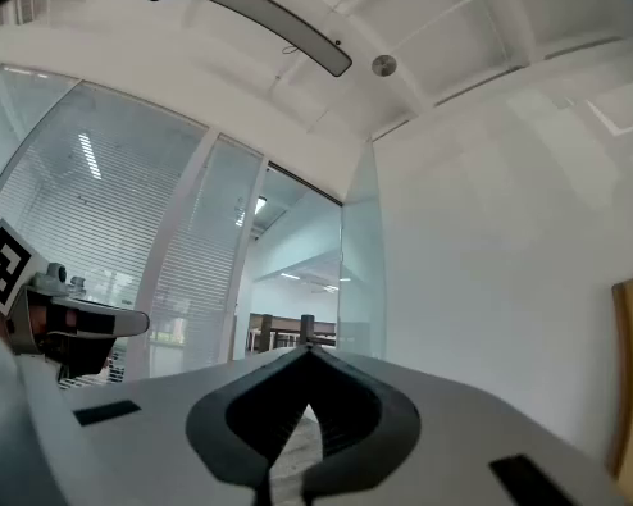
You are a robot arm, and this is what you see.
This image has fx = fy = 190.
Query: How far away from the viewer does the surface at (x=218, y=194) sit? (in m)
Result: 1.15 m
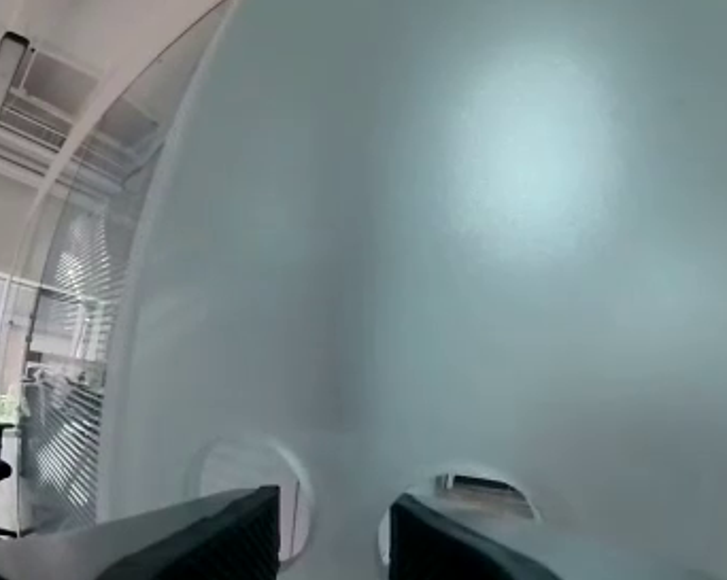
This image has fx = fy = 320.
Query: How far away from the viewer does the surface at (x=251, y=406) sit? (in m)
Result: 0.37 m
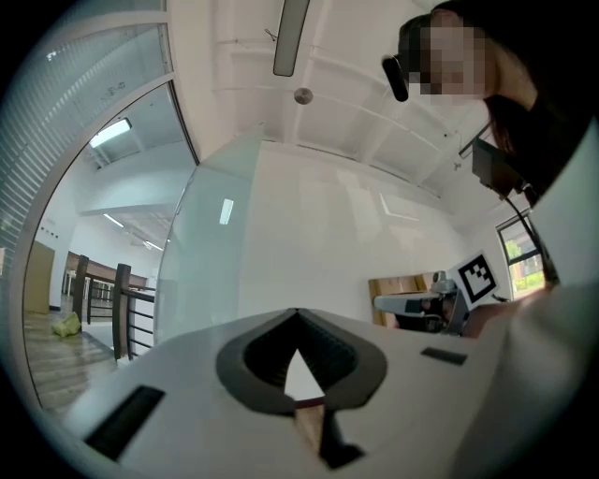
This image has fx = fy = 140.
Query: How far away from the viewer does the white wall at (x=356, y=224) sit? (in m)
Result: 1.67 m
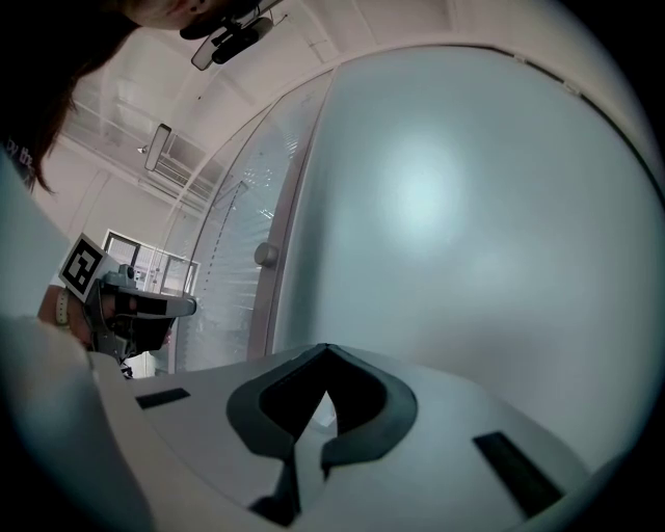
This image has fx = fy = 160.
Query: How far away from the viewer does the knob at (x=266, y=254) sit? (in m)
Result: 0.19 m
